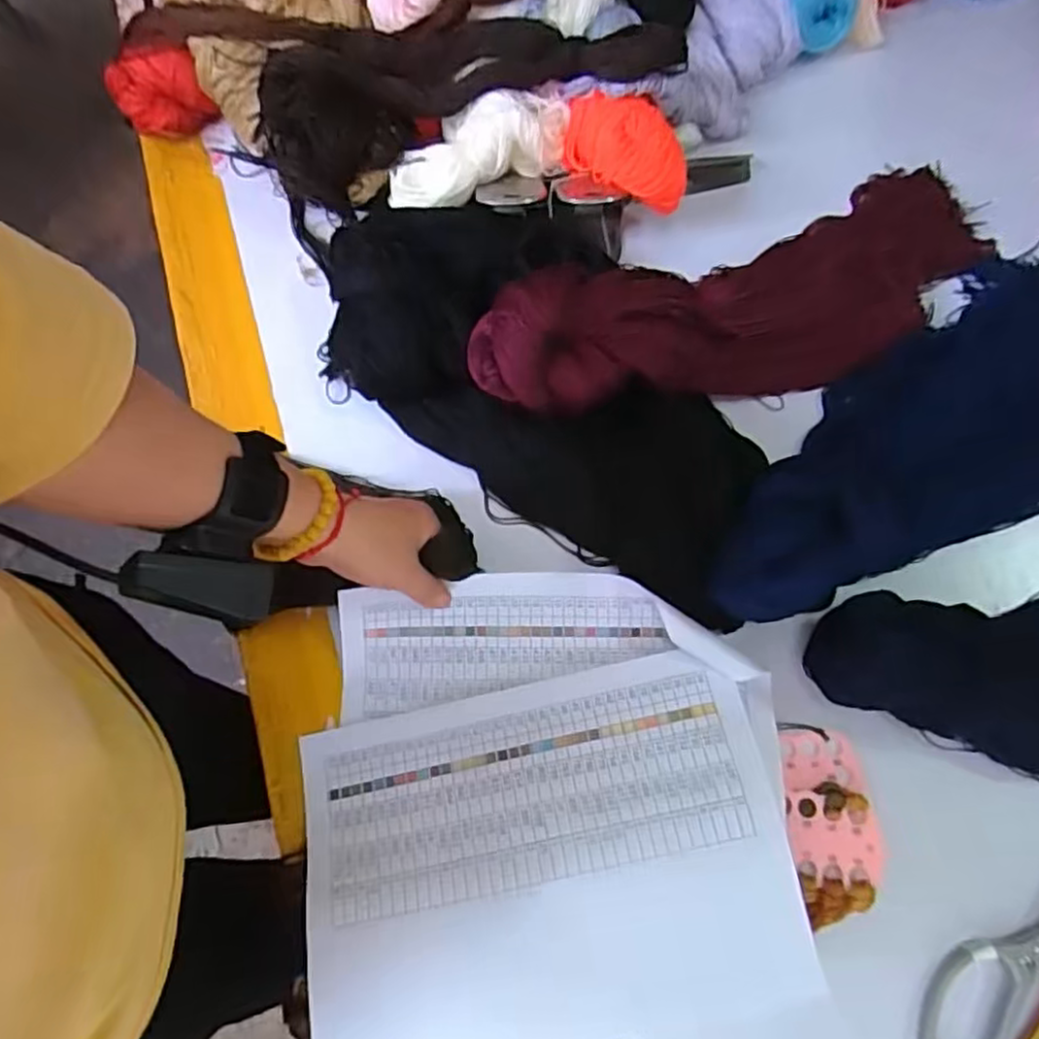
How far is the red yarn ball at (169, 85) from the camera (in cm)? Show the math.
Edges: (111, 98), (210, 98)
True span ≈ 8.5 cm
Apparent span = 210 − 111 = 99 px
Focal length ≈ 690 px
Depth = focal length × true span / apparent span = 690 × 8.5 / 99 = 59.2 cm
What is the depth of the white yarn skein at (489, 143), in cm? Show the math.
Edges: (388, 179), (568, 118)
True span ≈ 15.1 cm
Apparent span = √((568 − 388)² + (179 − 118)²) = 190 px
Depth = focal length × true span / apparent span = 690 × 15.1 / 190 = 54.8 cm
